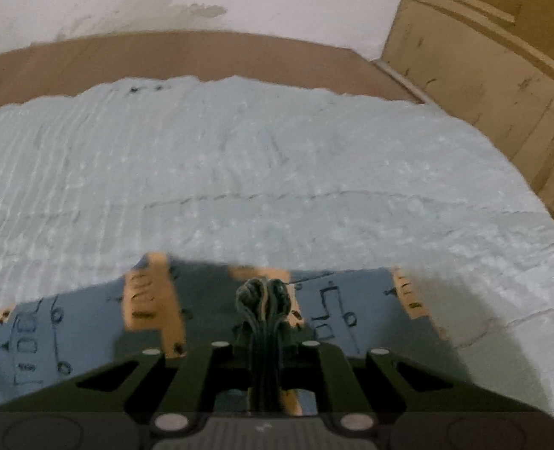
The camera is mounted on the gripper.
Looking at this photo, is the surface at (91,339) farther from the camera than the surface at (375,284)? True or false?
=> False
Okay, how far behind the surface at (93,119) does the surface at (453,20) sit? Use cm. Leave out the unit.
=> 47.1
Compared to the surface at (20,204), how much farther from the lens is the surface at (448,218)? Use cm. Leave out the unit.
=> 12.3
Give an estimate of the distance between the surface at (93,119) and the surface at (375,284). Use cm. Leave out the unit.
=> 43.7
